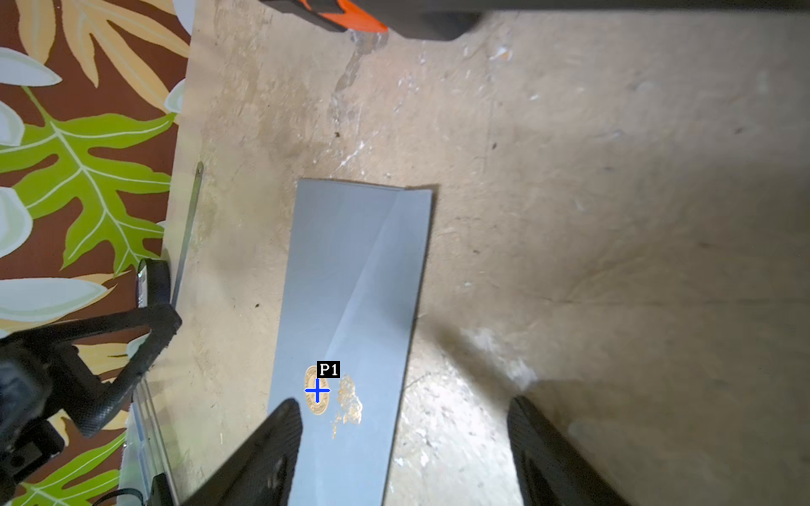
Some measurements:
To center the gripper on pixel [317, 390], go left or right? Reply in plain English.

For alignment with pixel [317, 390], the direction of travel is left.

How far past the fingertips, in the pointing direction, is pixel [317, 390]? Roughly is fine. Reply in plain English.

In the pointing direction, the distance still to close between the jaws and pixel [317, 390] is 0.05 m.

